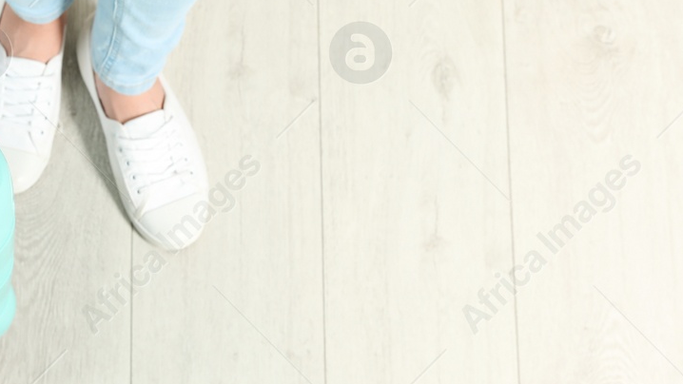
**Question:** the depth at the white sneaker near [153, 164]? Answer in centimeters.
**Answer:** 141.9

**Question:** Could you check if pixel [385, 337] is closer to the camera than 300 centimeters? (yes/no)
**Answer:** yes

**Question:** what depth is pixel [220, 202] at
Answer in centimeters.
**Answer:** 146.7

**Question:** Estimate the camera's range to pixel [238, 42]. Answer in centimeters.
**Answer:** 150.0

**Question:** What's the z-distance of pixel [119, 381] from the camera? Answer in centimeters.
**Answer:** 142.0

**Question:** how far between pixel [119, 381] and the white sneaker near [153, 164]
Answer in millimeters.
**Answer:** 231

